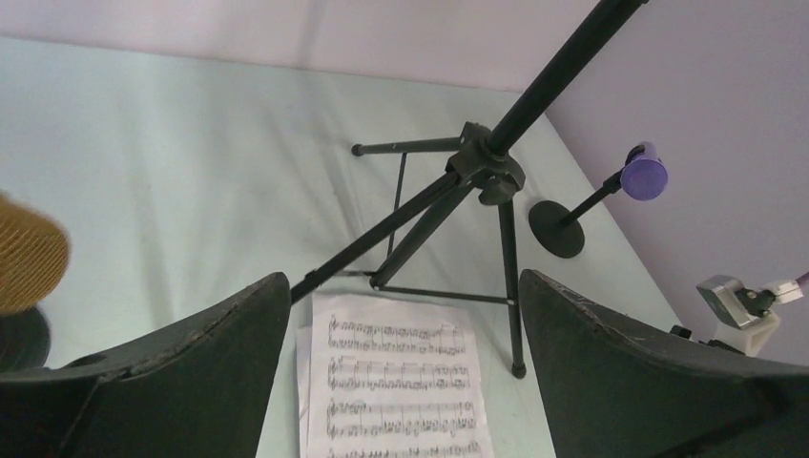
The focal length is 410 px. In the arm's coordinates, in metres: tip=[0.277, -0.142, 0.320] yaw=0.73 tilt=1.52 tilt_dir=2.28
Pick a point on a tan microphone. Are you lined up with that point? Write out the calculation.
Tan microphone: pixel (34, 243)
Going straight down, the gripper lands at: (267, 431)
Gap right in the picture: about -0.131 m
Gap up in the picture: about 0.015 m
Picture right, in the arm's axes = (cos(yaw), sin(yaw)) = (cos(0.73), sin(0.73)) = (0.745, 0.667)
Picture up, in the arm's axes = (-sin(yaw), cos(yaw)) = (-0.667, 0.745)
Move = gap right * picture right + gap up * picture up = -0.131 * (0.745, 0.667) + 0.015 * (-0.667, 0.745) = (-0.108, -0.076) m
Goal = tip + move = (0.277, -0.142) + (-0.108, -0.076) = (0.169, -0.218) m
Length of the move = sqrt((-0.108)^2 + (-0.076)^2) = 0.132 m
Lined up (within 0.02 m)? 0.132 >= 0.02, so no
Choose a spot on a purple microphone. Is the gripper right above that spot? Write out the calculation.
Purple microphone: pixel (641, 178)
Going straight down, the gripper lands at: (267, 431)
Gap right in the picture: about 0.335 m
Gap up in the picture: about 0.253 m
Picture right, in the arm's axes = (cos(yaw), sin(yaw)) = (cos(0.73), sin(0.73)) = (0.745, 0.667)
Picture up, in the arm's axes = (-sin(yaw), cos(yaw)) = (-0.667, 0.745)
Move = gap right * picture right + gap up * picture up = 0.335 * (0.745, 0.667) + 0.253 * (-0.667, 0.745) = (0.081, 0.412) m
Goal = tip + move = (0.277, -0.142) + (0.081, 0.412) = (0.358, 0.270) m
Length of the move = sqrt(0.081^2 + 0.412^2) = 0.420 m
Lined up (within 0.02 m)? 0.420 >= 0.02, so no
